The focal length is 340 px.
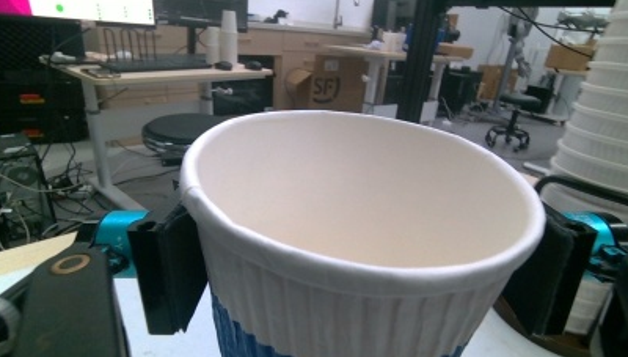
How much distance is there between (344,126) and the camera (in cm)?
10.3

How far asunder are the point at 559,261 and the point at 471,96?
4.716 meters

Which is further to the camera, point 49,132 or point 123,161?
point 49,132

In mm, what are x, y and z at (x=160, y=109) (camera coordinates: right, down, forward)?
(-812, -366, 1802)

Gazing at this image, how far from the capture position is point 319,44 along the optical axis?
9.728 feet

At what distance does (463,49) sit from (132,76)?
88.19 inches

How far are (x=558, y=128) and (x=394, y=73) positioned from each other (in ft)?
8.108

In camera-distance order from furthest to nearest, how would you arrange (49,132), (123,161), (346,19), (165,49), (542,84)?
(542,84)
(346,19)
(49,132)
(123,161)
(165,49)

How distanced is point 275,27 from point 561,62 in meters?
2.041

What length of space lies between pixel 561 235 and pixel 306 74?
268.8 cm

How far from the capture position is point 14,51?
83.94 inches

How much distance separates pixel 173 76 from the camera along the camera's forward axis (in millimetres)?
1332

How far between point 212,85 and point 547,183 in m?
1.975

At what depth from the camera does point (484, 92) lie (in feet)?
14.291

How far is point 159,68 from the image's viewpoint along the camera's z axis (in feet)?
4.612

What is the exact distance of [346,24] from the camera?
350.6 cm

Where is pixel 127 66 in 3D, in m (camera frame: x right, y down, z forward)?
(-0.737, -0.441, 1.343)

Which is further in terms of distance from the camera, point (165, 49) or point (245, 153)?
point (165, 49)

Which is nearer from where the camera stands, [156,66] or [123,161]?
[156,66]

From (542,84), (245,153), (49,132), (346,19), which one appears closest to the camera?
(245,153)

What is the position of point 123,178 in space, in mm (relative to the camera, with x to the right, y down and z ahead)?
(-1110, 0, 1969)

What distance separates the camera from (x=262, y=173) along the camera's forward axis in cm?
9.7

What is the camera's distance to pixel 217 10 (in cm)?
169.8
